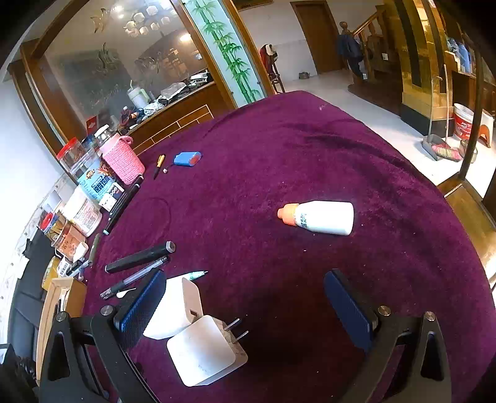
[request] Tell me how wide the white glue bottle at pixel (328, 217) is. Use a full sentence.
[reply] Measured across, the white glue bottle at pixel (328, 217) comes to 2.6 centimetres.
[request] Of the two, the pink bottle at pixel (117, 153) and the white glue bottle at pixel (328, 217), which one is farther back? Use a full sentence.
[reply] From the camera's viewpoint, the farther of the pink bottle at pixel (117, 153) and the white glue bottle at pixel (328, 217) is the pink bottle.
